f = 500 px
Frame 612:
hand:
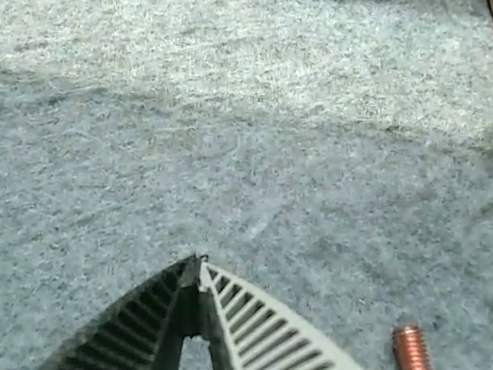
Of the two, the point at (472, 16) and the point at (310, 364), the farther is the point at (472, 16).
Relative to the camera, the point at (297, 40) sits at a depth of 20 centimetres.
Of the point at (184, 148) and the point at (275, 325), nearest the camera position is the point at (275, 325).
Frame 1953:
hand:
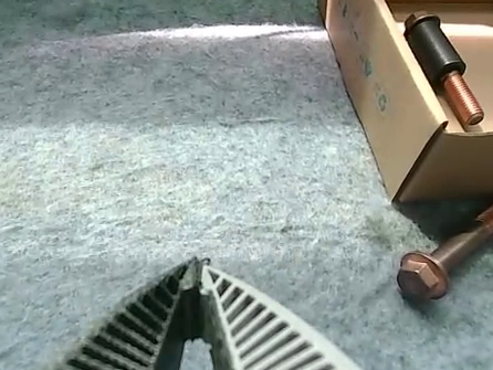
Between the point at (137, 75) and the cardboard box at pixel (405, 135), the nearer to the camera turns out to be the cardboard box at pixel (405, 135).
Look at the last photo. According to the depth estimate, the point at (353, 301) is 20 centimetres from the camera.
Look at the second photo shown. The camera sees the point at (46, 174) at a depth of 22 centimetres.
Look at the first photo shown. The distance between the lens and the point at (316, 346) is 10 centimetres.
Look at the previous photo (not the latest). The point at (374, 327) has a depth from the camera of 16 centimetres.
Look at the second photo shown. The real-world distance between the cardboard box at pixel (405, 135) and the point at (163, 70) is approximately 13 centimetres.
